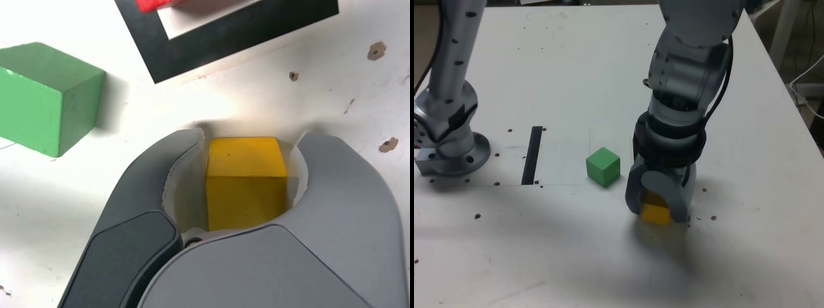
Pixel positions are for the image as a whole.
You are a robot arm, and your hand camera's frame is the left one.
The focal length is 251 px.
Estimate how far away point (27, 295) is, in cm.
31.4
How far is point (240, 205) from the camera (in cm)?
12.4
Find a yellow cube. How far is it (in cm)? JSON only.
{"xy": [245, 182], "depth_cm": 11.9}
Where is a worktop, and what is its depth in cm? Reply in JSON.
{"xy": [333, 84], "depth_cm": 12.9}
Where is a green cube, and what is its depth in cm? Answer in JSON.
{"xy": [48, 96], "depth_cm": 11.1}
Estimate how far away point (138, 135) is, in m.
0.163
